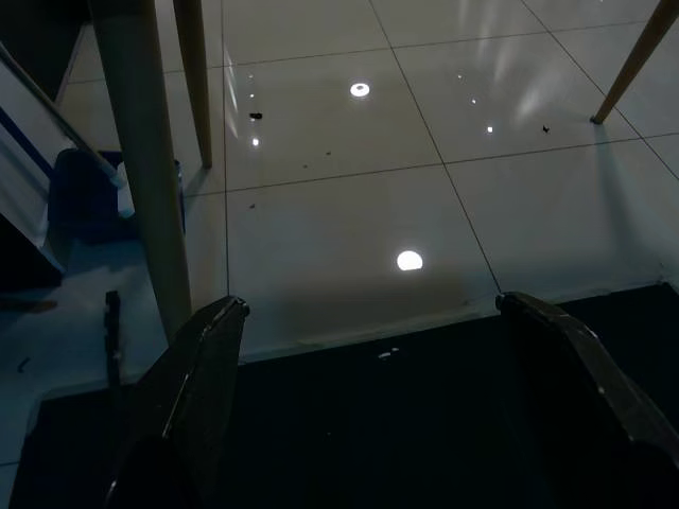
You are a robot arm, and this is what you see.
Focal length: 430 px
(1) How far does the camera sit from pixel [428, 239], in centimeters?
Solution: About 101.6 centimeters.
(2) How far does the camera sit from pixel [260, 360], in centimeters?
Solution: About 85.6 centimeters.
(3) How far does the camera sit from pixel [282, 327], in centimeters?
Solution: About 89.8 centimeters.
